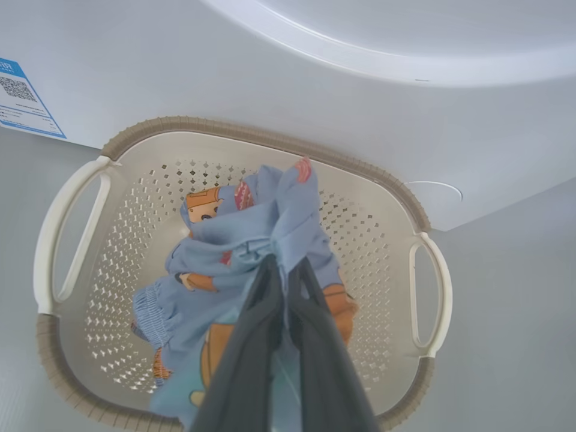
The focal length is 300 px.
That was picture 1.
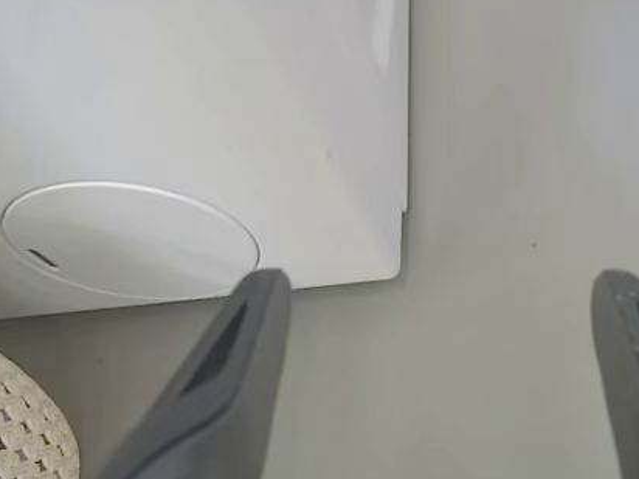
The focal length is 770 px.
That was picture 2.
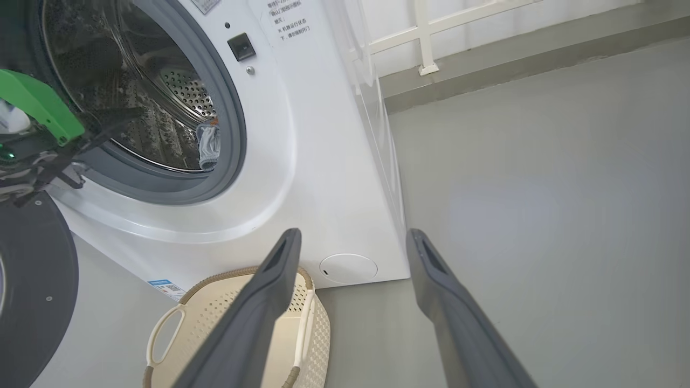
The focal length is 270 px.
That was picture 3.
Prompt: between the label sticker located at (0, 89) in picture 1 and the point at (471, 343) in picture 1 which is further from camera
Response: The point at (471, 343) in picture 1.

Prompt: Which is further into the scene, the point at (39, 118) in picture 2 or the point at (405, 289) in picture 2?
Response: The point at (405, 289) in picture 2.

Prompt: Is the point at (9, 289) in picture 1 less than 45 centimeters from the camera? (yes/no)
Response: Yes.

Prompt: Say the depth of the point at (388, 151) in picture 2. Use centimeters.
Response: 33.9 centimeters.

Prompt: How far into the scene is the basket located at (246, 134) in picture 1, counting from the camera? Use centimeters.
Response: 26.5 centimeters.

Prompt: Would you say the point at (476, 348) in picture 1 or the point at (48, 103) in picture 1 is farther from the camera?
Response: The point at (476, 348) in picture 1.

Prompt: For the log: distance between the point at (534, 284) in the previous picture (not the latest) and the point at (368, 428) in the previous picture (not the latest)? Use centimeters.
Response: 10.0 centimeters.

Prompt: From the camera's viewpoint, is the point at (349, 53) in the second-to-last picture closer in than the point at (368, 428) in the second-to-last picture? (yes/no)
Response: Yes.

